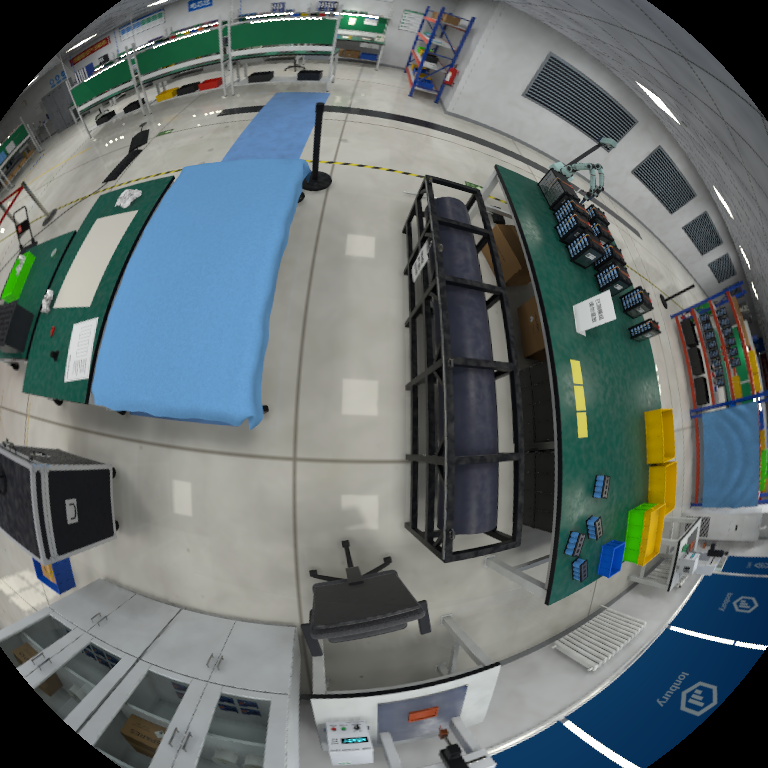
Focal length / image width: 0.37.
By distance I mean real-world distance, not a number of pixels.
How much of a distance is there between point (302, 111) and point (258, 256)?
344.7cm

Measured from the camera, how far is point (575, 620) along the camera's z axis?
5.985ft

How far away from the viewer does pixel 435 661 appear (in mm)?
1516

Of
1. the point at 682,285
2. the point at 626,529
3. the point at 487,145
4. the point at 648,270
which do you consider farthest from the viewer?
the point at 682,285

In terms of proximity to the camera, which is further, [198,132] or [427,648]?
[198,132]

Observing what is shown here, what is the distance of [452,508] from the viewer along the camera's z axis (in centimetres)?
117.8

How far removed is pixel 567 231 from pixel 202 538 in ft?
11.347

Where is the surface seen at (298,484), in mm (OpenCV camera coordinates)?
(-555, 652, 1682)

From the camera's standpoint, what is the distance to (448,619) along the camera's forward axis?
5.220 ft

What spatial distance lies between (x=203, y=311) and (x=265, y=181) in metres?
1.158

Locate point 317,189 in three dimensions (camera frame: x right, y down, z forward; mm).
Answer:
(-644, -1884, 2211)

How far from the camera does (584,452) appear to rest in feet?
4.303

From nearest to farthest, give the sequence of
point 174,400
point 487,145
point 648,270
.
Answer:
point 174,400 → point 487,145 → point 648,270

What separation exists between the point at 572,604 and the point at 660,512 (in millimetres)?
1559

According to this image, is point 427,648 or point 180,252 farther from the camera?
point 427,648

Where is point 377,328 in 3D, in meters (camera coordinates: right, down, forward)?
(-0.048, -0.408, 2.033)

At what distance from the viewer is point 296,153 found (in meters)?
2.323

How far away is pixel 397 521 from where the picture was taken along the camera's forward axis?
69.27 inches

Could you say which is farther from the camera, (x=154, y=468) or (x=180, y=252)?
(x=154, y=468)

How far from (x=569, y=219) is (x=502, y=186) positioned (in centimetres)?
61.5

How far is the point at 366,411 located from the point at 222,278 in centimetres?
126.2

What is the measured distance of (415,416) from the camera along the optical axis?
1.781 m

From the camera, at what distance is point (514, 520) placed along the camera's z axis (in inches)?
49.32
